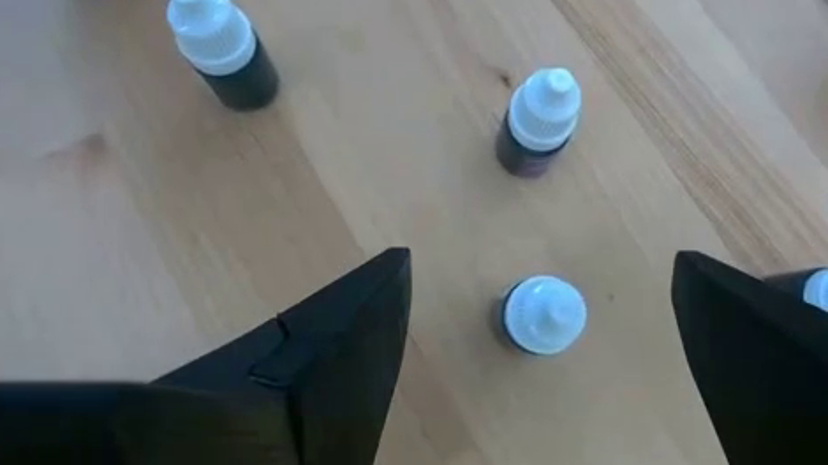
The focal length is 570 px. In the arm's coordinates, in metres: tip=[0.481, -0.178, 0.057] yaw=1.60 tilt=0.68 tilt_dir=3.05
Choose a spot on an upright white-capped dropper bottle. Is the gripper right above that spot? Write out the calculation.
Upright white-capped dropper bottle: at (543, 314)
Spot straight below the gripper: (525, 287)
Error right in the image ≈ 0.003 m
Error up in the image ≈ -0.006 m
Image right, in the arm's axes = (cos(yaw), sin(yaw)) = (cos(1.60), sin(1.60)) = (-0.029, 1.000)
Image up, in the arm's axes = (-sin(yaw), cos(yaw)) = (-1.000, -0.029)
Move = error right × image right + error up × image up = 0.003 × (-0.029, 1.000) + (-0.006) × (-1.000, -0.029) = (0.006, 0.003) m
Goal = tip + move = (0.481, -0.178) + (0.006, 0.003) = (0.487, -0.175) m
Distance to move = √(0.006² + 0.003²) = 0.007 m
Lined up (within 0.02 m)? 0.007 < 0.02, so yes
